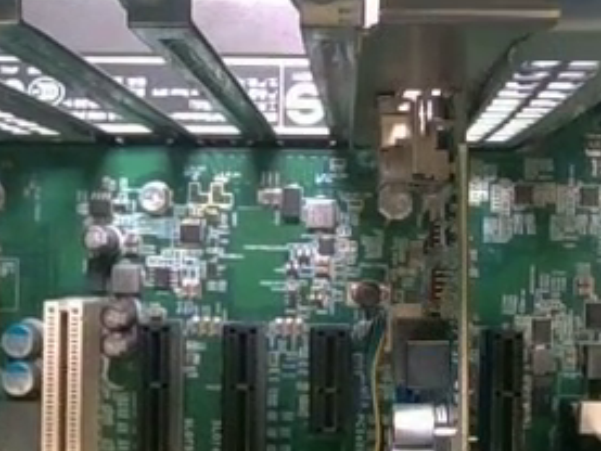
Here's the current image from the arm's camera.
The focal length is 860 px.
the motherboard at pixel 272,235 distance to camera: 210mm
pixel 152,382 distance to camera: 205mm
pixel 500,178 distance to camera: 207mm
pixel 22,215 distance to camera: 214mm
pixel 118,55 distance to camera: 127mm
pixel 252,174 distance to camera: 211mm
